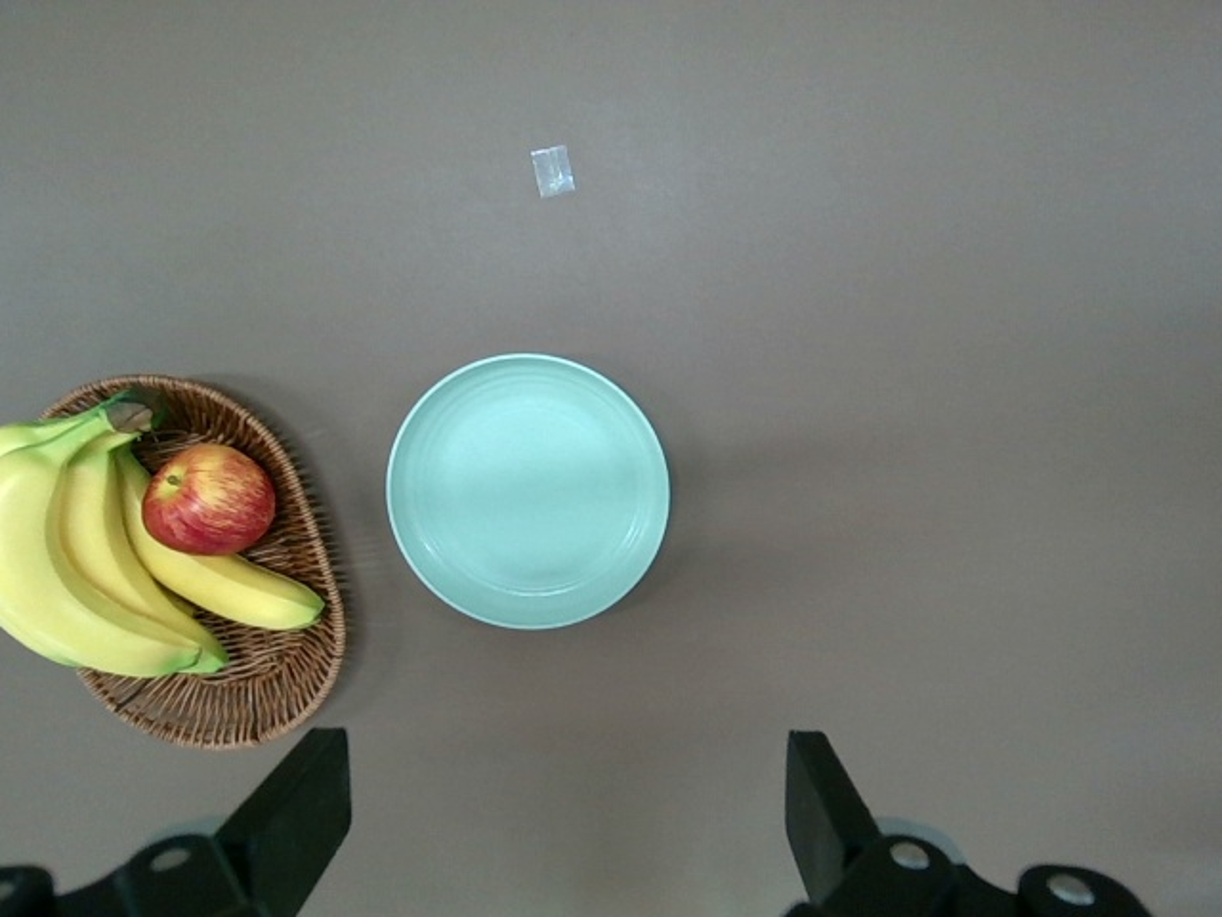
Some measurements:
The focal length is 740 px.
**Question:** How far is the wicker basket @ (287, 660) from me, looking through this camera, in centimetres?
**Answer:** Depth: 55.5 centimetres.

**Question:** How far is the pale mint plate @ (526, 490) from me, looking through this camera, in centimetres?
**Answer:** Depth: 53.7 centimetres.

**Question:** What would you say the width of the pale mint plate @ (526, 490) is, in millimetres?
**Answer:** Just about 199 millimetres.

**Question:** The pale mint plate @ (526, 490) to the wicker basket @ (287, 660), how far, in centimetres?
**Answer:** Roughly 22.4 centimetres.

